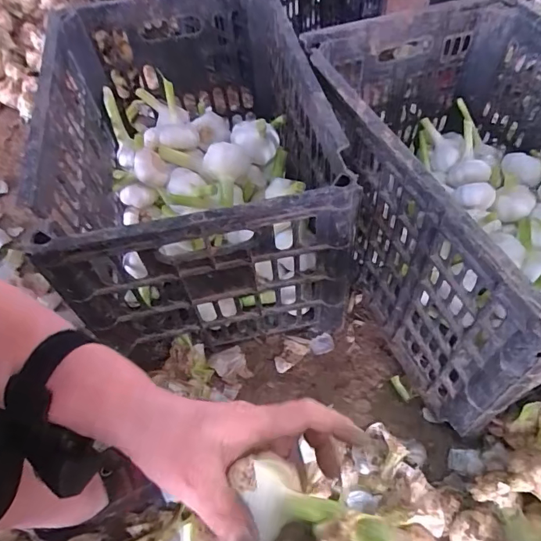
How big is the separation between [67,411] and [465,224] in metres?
0.335

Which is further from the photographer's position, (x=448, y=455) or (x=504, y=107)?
(x=504, y=107)

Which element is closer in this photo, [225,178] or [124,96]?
[225,178]

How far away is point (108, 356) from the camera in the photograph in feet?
0.964

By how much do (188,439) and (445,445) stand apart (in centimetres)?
40.3

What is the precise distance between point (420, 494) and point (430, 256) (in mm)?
252

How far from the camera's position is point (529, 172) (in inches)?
24.47

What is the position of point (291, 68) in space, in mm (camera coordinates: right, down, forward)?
(28, -253, 566)

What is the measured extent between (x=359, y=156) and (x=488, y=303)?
0.783 ft

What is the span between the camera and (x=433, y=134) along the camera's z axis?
66.9cm

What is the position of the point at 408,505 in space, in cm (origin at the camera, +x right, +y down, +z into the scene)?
(14.6, 24.8, 43.5)

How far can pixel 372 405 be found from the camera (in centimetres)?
55.5

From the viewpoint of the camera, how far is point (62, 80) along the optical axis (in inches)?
22.75

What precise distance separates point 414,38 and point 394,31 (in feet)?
0.124

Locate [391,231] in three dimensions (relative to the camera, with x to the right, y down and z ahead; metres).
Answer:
(0.147, -0.046, 0.523)

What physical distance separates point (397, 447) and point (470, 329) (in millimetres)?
162

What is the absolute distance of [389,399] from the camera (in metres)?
0.558

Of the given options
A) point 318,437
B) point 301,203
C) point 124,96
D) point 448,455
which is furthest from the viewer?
point 124,96

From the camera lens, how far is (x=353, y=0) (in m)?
1.064

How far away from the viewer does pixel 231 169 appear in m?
0.611

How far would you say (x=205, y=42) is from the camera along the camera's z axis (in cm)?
70.6

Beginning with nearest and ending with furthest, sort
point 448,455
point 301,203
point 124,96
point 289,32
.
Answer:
point 301,203
point 448,455
point 289,32
point 124,96

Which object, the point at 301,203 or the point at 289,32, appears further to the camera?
the point at 289,32
